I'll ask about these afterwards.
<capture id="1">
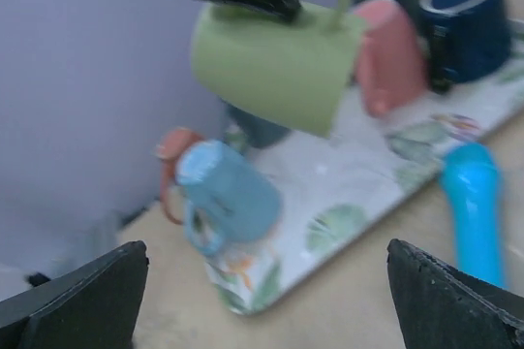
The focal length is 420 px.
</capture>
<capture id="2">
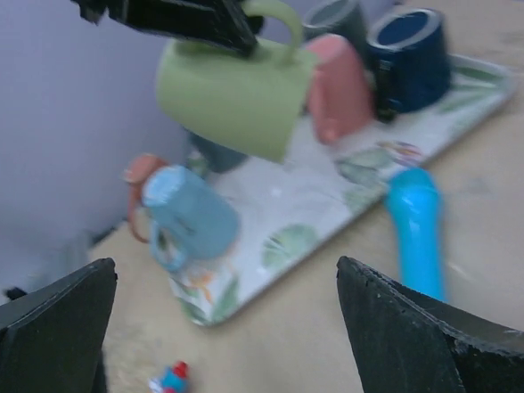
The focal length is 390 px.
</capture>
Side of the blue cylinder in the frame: right.
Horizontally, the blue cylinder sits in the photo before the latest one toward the right.
